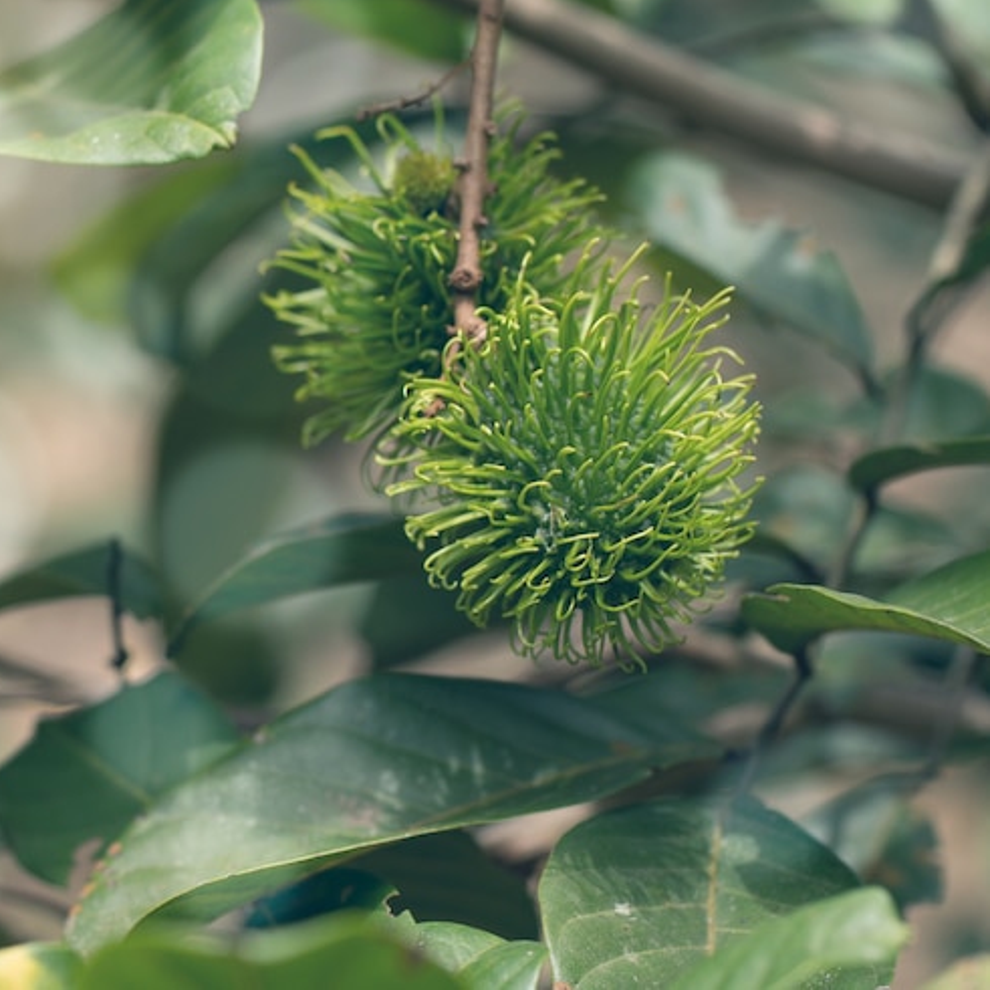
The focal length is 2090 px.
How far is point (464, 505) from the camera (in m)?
0.30
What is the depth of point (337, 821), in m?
0.31
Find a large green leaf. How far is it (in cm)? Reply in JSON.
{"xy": [365, 791], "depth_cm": 31.6}
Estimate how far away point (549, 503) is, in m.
0.30
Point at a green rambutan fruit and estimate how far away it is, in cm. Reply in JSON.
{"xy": [581, 464], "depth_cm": 29.7}
